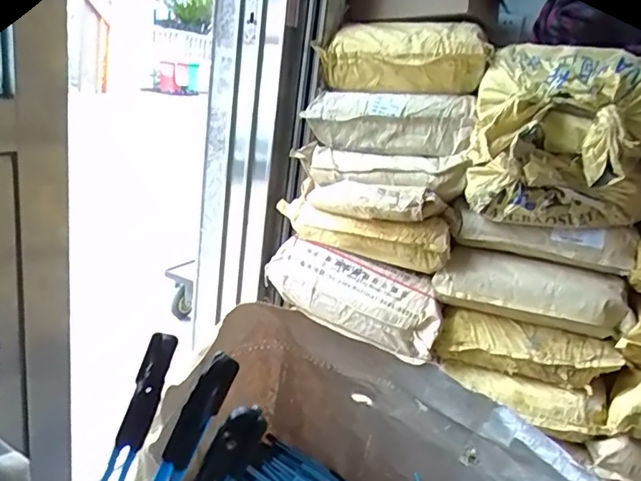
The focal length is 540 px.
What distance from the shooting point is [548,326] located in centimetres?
117.8

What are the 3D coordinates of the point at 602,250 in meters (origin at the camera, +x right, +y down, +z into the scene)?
(0.589, 0.022, 1.126)

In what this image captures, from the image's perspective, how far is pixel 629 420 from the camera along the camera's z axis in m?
1.100

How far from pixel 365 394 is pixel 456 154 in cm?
71.3

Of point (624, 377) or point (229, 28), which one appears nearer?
point (624, 377)

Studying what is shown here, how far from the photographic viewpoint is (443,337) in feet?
4.271

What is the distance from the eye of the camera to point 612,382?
1202 millimetres

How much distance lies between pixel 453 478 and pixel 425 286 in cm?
70.7

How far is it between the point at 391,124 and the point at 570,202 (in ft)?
1.367

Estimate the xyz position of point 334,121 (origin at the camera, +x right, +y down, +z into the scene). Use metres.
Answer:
(0.032, -0.277, 1.252)

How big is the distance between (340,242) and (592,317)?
57.6 centimetres

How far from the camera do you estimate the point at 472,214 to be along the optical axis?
3.973 ft

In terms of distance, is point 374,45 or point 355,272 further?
point 355,272

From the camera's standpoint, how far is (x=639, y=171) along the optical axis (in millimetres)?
1110

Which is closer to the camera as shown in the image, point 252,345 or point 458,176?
point 252,345

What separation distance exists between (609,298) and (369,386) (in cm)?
74.3

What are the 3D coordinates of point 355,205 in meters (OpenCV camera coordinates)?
(0.083, -0.083, 1.268)

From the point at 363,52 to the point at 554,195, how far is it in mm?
518

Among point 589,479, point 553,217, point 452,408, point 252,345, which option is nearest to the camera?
point 589,479

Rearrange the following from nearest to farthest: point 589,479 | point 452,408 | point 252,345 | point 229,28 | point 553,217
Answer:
point 589,479 → point 452,408 → point 252,345 → point 553,217 → point 229,28

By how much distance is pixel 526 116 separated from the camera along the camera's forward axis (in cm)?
108.0

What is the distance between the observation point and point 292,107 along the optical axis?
4.322ft

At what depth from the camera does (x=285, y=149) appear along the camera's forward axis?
1349 mm
